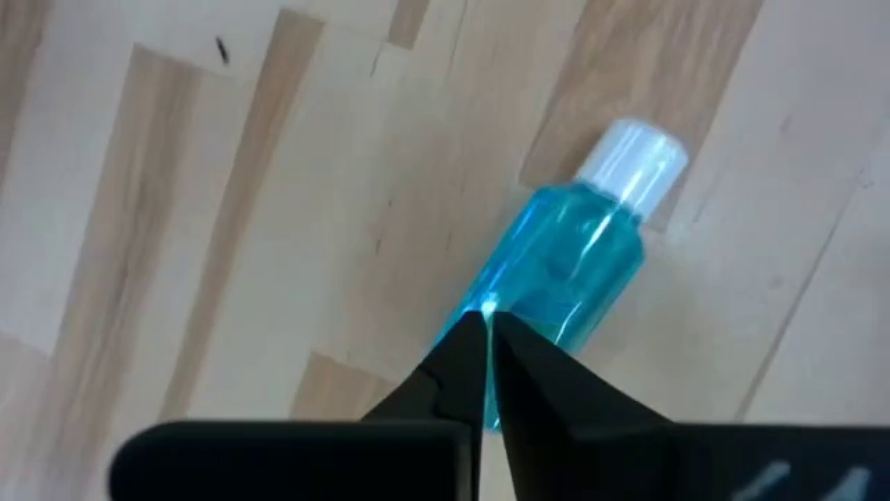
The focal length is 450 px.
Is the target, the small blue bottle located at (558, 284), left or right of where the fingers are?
right
